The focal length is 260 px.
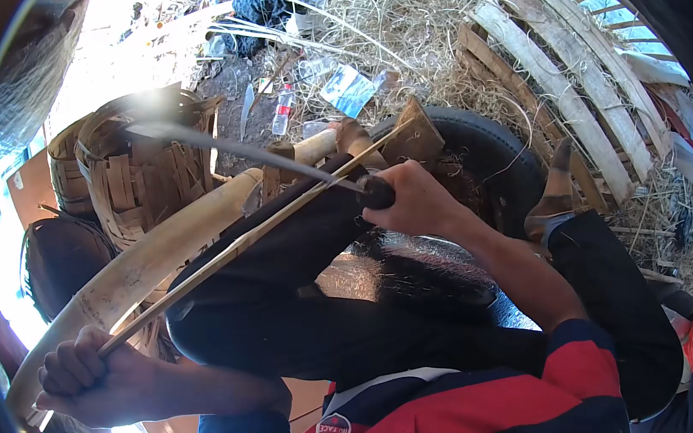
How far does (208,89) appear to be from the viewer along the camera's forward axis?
118.6cm

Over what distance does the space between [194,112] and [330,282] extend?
1.918 ft

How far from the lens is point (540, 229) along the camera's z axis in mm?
424

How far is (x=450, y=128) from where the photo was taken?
51.6 centimetres

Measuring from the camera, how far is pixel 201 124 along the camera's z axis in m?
0.495

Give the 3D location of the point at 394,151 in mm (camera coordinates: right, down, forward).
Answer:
(100, -136, 530)

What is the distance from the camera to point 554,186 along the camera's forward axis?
0.388 metres

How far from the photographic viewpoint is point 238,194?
0.488 m

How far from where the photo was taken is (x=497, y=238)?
259 mm

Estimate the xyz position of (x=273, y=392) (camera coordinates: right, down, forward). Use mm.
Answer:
(-98, 223, 268)

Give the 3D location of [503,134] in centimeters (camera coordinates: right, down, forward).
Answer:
(33.5, -18.2, 47.0)

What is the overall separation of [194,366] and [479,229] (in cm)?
35.8

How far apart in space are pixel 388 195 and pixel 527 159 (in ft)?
1.333

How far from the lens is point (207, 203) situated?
17.32 inches

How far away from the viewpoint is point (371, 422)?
202 millimetres
